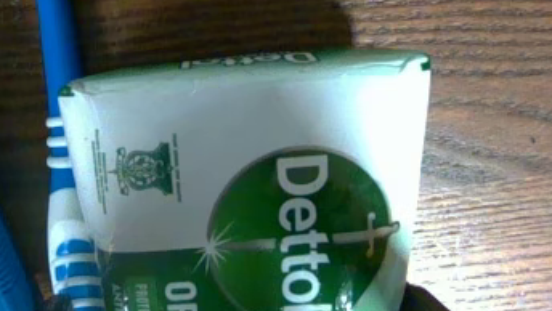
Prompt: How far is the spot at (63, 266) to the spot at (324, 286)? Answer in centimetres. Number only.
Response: 4.3

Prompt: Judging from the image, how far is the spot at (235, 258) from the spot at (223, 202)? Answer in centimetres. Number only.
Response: 0.8

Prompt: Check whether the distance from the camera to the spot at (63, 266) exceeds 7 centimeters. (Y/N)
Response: Y

